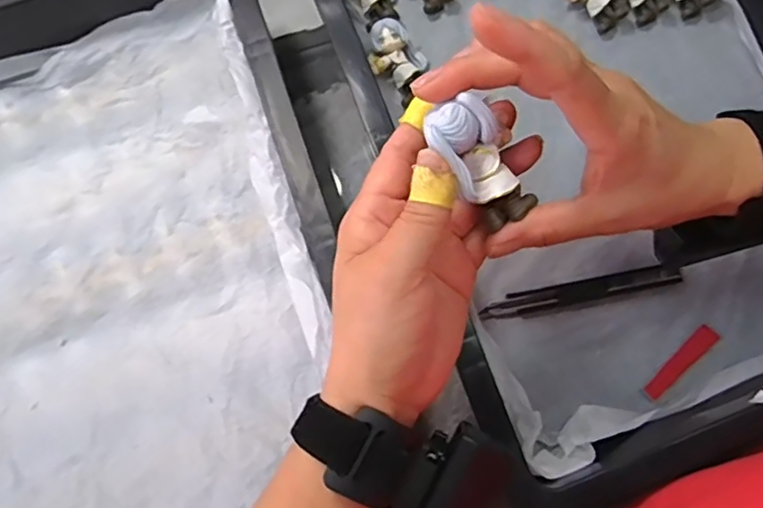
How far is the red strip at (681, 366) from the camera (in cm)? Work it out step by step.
Edges: (646, 396), (713, 328)
True size across the line of sight ≈ 6.4 cm
Size in the image = √((713 − 646)² + (396 − 328)²) = 95 px
Focal length ≈ 600 px
Distance from the camera = focal length × true size / size in the image = 600 × 6.4 / 95 = 40.4 cm
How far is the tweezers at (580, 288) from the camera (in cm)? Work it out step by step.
Edges: (478, 313), (681, 272)
True size across the line of sight ≈ 14.2 cm
Size in the image = √((681 − 478)² + (313 − 272)²) = 207 px
Distance from the camera = focal length × true size / size in the image = 600 × 14.2 / 207 = 41.2 cm
